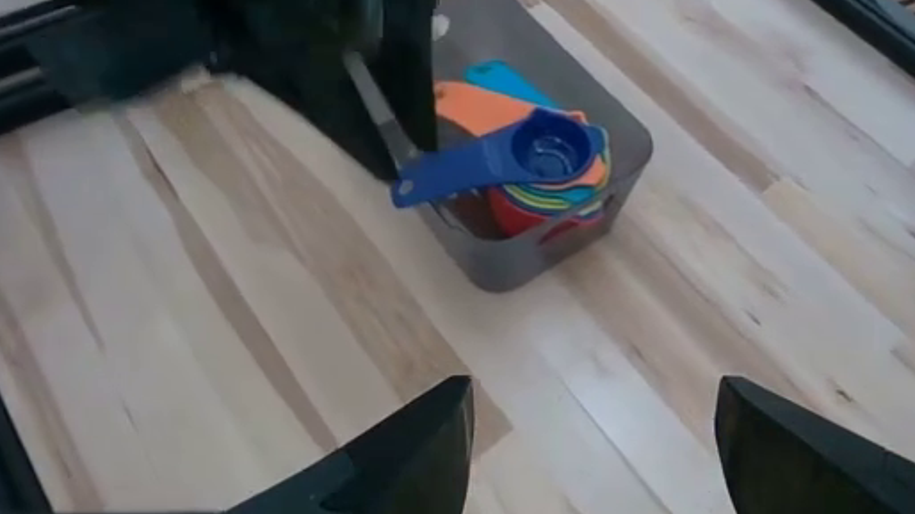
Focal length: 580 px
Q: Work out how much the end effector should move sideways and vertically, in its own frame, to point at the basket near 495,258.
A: left 4.2 cm, down 4.8 cm
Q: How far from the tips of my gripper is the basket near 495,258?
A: about 26.3 cm
